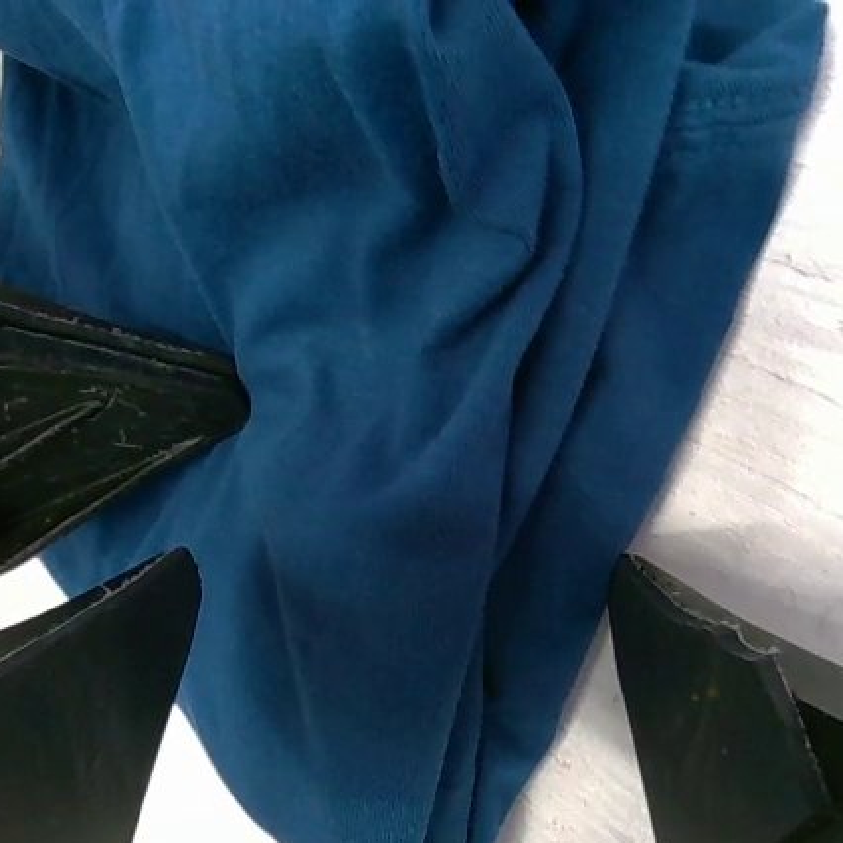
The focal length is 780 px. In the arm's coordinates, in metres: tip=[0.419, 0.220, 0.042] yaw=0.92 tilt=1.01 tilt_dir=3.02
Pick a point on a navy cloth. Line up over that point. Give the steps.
Navy cloth: at (464, 226)
Spot straight below the gripper: (403, 572)
Gap right in the image ≈ 0.016 m
Gap up in the image ≈ 0.062 m
Image right, in the arm's axes = (cos(yaw), sin(yaw)) = (cos(0.92), sin(0.92)) = (0.606, 0.796)
Image up, in the arm's axes = (-sin(yaw), cos(yaw)) = (-0.796, 0.606)
Move = gap right × image right + gap up × image up = 0.016 × (0.606, 0.796) + 0.062 × (-0.796, 0.606) = (-0.040, 0.050) m
Goal = tip + move = (0.419, 0.220) + (-0.040, 0.050) = (0.379, 0.270) m
Length of the move = √((-0.040)² + 0.050²) = 0.064 m
Lined up before the move (within 0.02 m)? 0.064 ≥ 0.02, so no
